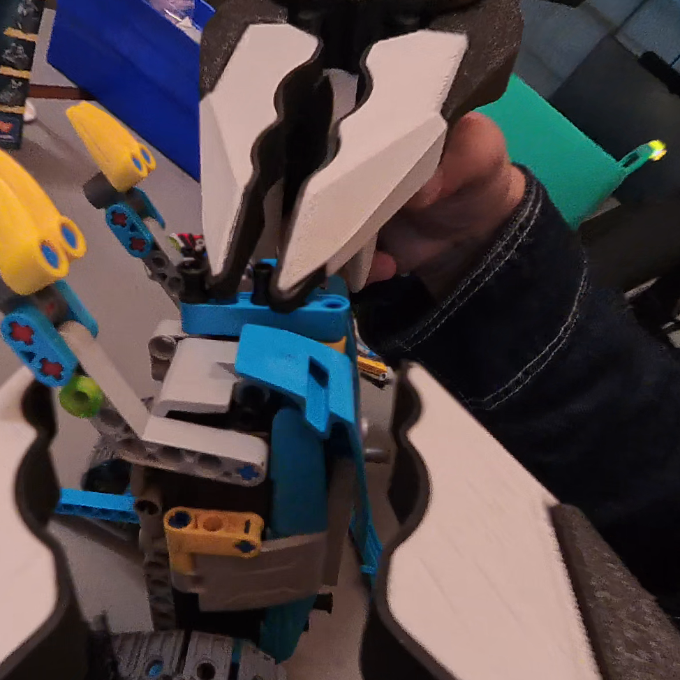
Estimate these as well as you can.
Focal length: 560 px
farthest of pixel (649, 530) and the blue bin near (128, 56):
The blue bin near (128, 56).
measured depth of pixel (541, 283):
0.303 m.
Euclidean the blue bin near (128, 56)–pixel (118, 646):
0.549 m.
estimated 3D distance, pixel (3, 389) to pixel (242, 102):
0.099 m.
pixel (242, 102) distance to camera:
0.158 m.
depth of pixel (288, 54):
0.174 m.
